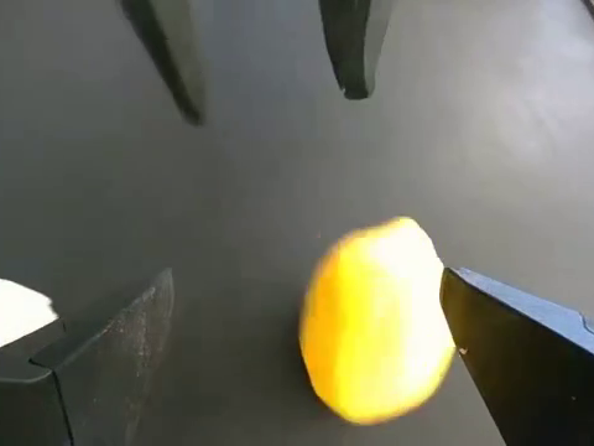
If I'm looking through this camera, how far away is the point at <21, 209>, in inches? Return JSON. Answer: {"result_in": 6.0}
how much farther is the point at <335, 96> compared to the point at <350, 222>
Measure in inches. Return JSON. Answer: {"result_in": 1.2}
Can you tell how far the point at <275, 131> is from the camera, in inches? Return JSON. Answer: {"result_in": 8.0}
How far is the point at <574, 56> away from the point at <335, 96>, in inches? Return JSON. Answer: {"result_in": 8.5}
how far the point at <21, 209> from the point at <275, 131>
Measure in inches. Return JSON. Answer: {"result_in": 4.6}
